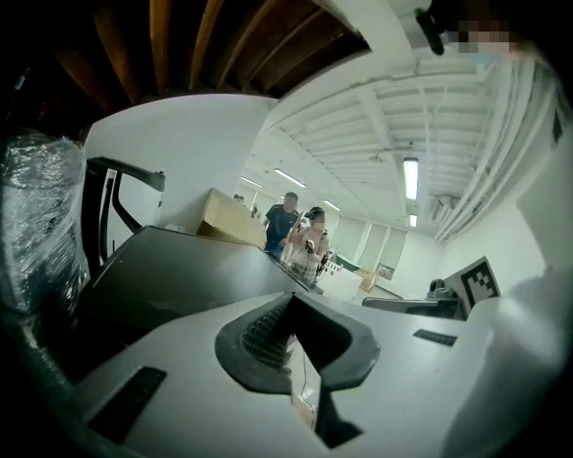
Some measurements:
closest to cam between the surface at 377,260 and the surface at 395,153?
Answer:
The surface at 395,153
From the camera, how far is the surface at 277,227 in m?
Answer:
1.94 m
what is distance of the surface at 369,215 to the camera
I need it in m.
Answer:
4.76 m
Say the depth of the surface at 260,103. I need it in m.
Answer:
1.30 m
